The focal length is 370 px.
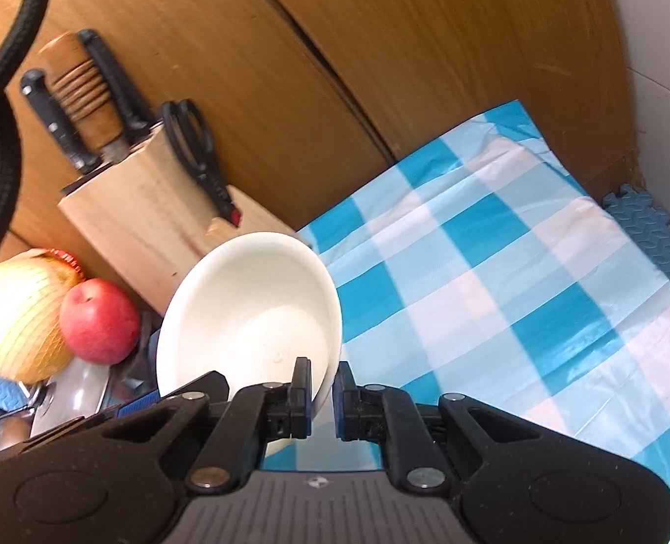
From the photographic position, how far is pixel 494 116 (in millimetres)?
339

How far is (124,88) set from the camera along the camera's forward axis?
0.706 ft

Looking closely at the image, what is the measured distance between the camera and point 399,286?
28.7 centimetres

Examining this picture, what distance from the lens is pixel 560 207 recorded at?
24.1 cm

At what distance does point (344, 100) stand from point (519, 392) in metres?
0.29

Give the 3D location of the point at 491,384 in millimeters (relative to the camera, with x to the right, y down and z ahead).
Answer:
(95, 67, 200)

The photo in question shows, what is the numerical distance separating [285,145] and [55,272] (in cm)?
27.9

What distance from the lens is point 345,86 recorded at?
0.31 m

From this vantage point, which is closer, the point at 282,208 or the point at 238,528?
the point at 238,528

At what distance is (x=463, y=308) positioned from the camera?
0.797 ft

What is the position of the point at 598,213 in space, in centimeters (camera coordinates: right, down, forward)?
(19.5, -4.4, 21.8)

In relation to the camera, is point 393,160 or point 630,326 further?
point 393,160

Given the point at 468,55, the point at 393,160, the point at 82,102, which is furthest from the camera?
the point at 393,160

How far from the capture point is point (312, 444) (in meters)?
0.24

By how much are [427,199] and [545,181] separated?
11.1cm

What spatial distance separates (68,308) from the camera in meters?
0.28

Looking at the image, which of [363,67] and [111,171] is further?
[363,67]

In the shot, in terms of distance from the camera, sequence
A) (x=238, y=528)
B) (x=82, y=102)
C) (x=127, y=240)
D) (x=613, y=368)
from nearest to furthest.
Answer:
(x=238, y=528) < (x=613, y=368) < (x=82, y=102) < (x=127, y=240)

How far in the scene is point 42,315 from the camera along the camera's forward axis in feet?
0.93

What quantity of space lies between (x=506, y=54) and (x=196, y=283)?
1.194 ft

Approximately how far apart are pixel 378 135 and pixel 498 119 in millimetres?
131

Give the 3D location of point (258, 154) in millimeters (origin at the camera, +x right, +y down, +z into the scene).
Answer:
(-74, -116, 343)

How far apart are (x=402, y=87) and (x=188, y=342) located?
0.29m
